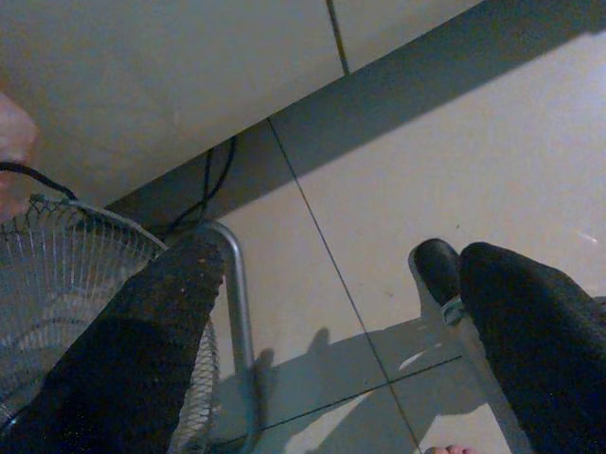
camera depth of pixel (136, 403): 0.06 metres
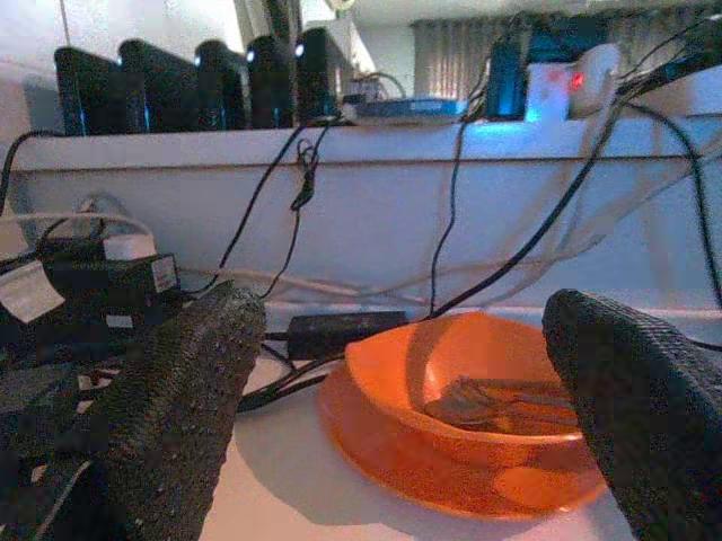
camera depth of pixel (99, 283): 0.46 metres
